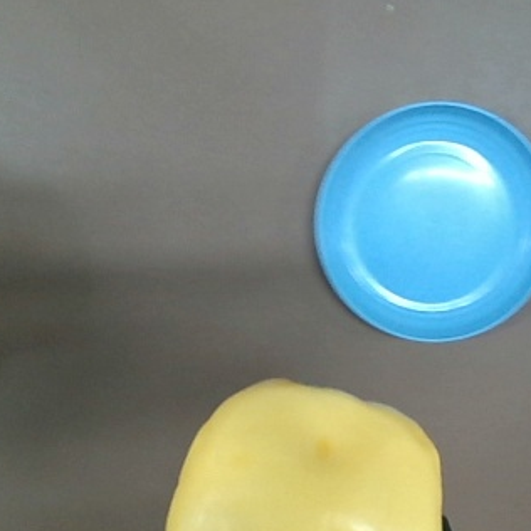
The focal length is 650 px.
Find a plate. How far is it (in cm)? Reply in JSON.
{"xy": [437, 204], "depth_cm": 54.9}
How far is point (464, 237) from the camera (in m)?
0.553
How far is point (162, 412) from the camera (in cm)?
59.9
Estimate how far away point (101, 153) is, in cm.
55.6
